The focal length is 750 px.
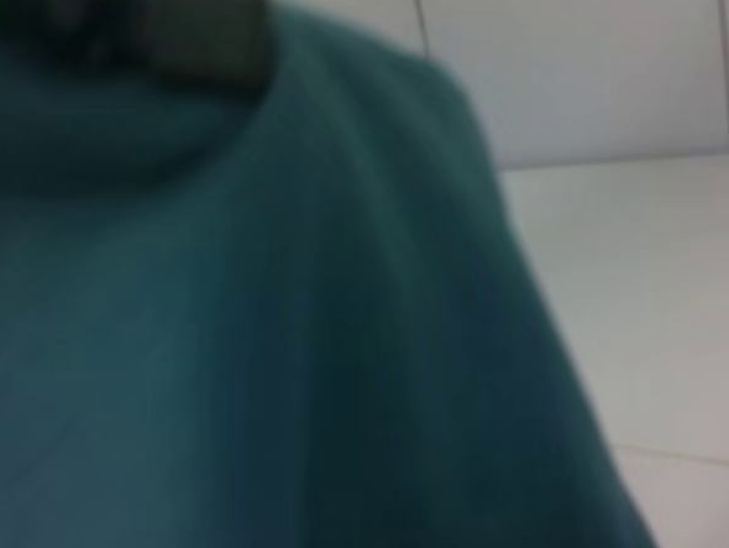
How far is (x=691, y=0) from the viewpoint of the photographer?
845 mm

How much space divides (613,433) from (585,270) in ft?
0.86

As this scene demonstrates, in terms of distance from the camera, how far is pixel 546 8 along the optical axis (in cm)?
95.3

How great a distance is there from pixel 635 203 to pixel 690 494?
0.50 meters

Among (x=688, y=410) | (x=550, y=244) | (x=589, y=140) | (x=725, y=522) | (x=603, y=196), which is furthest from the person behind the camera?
(x=589, y=140)

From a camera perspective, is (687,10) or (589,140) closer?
(687,10)

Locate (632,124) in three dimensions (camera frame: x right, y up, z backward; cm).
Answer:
(33.5, 18.7, -93.7)

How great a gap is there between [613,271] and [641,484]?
0.974 ft

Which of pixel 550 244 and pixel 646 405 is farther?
pixel 550 244

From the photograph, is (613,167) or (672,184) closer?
(672,184)

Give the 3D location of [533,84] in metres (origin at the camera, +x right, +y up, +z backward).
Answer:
(0.225, 0.253, -1.001)

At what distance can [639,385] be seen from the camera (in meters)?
0.45

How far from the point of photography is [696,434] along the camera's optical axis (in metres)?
0.39

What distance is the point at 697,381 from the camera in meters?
0.44

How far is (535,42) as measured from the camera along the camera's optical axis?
0.98 m

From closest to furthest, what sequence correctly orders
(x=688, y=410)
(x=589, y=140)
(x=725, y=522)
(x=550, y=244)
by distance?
(x=725, y=522)
(x=688, y=410)
(x=550, y=244)
(x=589, y=140)

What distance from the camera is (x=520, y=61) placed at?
1.00 metres

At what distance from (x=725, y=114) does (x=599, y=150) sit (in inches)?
6.20

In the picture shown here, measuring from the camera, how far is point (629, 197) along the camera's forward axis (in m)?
0.82

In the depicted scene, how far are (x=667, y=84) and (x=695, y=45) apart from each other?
0.05 m

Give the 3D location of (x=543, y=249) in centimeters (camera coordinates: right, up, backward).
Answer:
(17.3, 2.4, -72.1)

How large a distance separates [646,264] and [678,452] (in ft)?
0.92

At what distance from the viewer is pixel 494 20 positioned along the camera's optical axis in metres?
1.00
